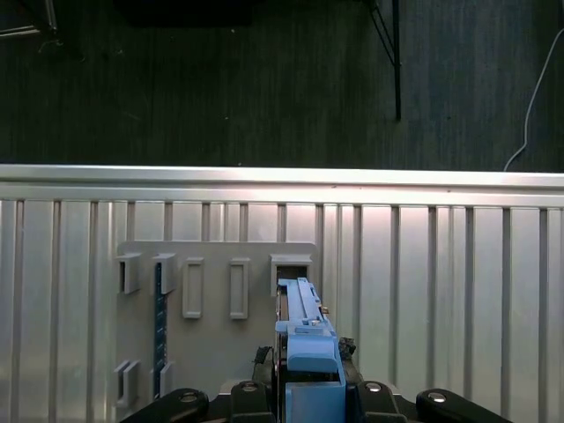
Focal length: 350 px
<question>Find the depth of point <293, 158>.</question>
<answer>Roughly 1.180 m.</answer>
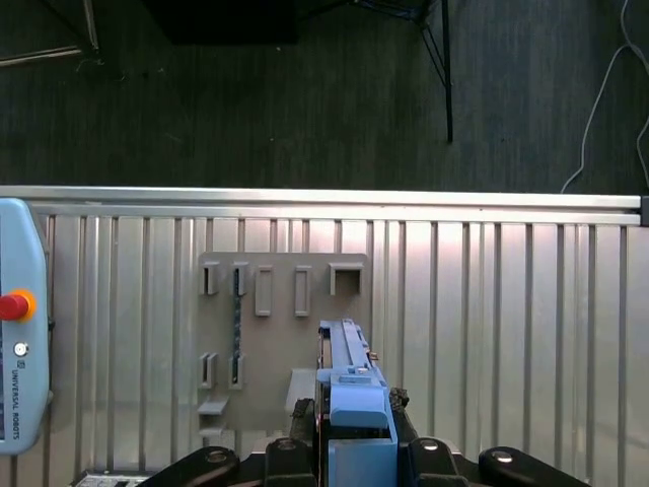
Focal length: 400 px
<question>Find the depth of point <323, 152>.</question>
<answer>Roughly 1.311 m.</answer>
